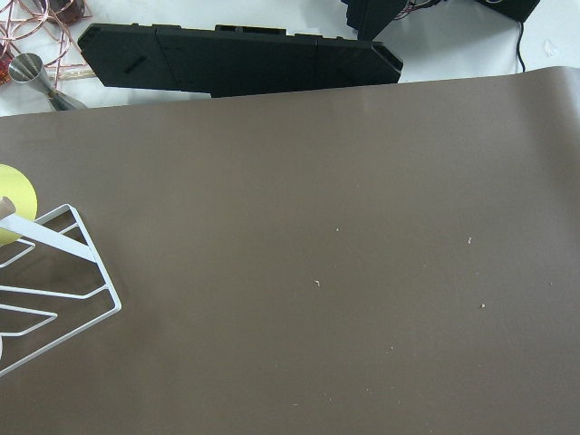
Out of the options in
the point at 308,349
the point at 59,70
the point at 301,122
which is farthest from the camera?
the point at 59,70

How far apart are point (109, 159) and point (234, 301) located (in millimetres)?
220

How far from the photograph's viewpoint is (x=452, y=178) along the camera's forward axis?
19.22 inches

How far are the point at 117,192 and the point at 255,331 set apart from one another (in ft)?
0.721

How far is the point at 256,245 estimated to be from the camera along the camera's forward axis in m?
0.464

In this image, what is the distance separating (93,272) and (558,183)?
53.3cm

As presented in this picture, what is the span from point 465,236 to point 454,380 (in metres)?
0.154

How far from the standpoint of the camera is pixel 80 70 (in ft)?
2.054

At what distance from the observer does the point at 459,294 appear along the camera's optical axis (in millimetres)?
453

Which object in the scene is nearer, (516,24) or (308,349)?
(308,349)

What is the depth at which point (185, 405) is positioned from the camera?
1.379ft

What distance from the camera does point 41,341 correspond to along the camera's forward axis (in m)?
0.433

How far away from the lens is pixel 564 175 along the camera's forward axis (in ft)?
1.611

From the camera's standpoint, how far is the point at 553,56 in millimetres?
655

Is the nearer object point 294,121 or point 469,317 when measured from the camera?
point 469,317

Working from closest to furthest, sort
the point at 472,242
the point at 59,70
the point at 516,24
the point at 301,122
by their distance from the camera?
1. the point at 472,242
2. the point at 301,122
3. the point at 59,70
4. the point at 516,24

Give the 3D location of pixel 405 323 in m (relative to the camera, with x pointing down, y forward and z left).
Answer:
(0.110, 0.444, -0.121)

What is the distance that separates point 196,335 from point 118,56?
0.352 metres

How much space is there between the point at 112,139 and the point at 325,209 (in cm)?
26.2

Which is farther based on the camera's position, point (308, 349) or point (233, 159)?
point (233, 159)

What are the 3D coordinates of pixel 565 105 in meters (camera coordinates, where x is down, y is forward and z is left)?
(-0.139, 0.511, -0.335)

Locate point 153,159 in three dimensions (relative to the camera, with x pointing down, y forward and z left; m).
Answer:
(-0.069, 0.488, 0.158)

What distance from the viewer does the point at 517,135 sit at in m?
0.503
